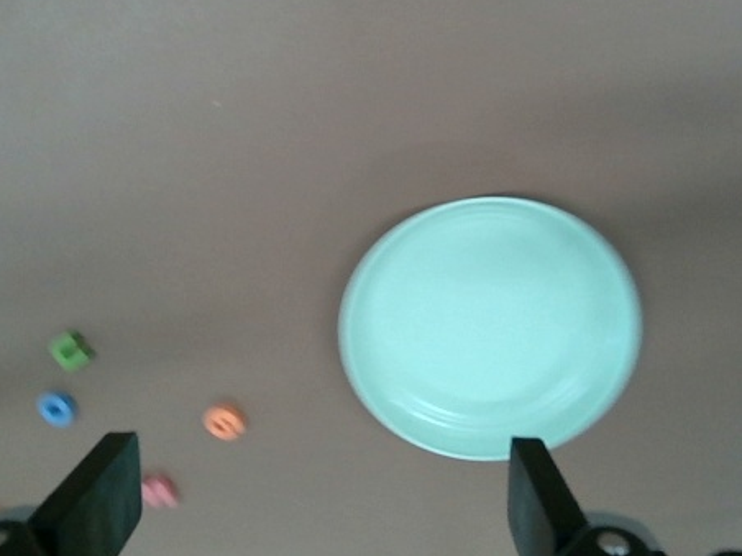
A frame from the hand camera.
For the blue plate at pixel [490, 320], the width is 20 cm.
